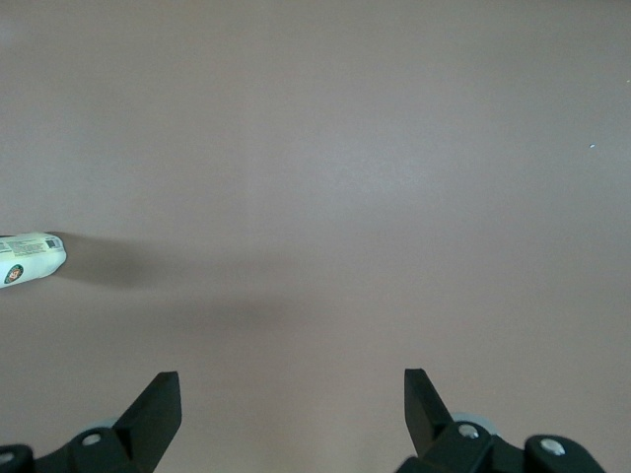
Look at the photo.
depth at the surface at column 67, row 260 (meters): 0.633
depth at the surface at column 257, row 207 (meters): 0.631
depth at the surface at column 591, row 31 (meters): 0.615
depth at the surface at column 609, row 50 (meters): 0.619
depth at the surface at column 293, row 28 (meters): 0.606
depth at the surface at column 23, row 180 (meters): 0.620
